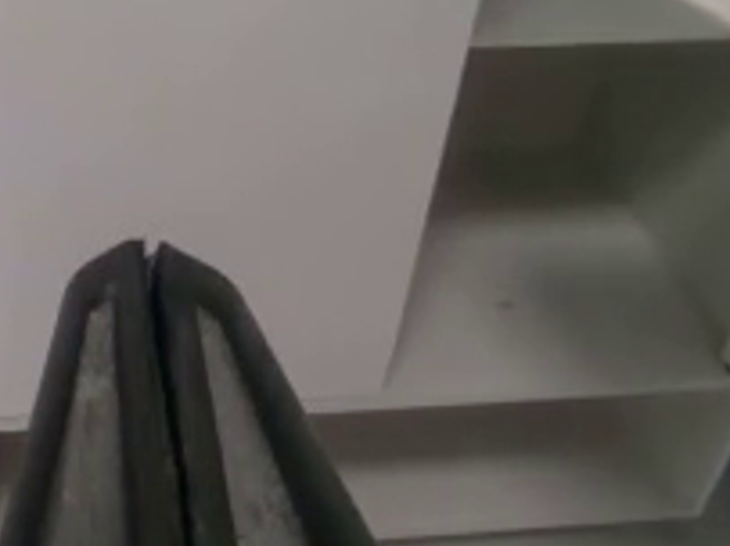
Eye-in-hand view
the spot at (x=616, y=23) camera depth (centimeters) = 57.6
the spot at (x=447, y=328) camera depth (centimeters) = 67.7
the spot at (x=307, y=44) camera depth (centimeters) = 47.7
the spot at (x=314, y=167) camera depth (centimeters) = 51.4
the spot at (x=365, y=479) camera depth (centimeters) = 72.9
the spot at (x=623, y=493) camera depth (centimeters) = 77.7
